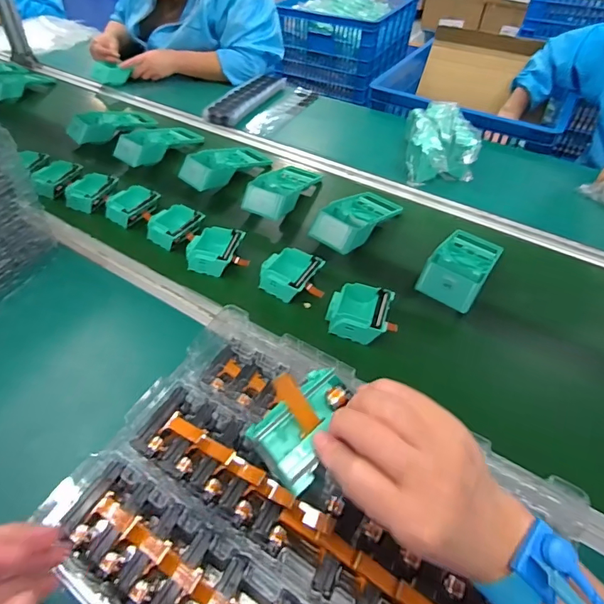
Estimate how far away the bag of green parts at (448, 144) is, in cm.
92.5
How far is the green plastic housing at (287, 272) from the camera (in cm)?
64.4
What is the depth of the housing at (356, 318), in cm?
59.2
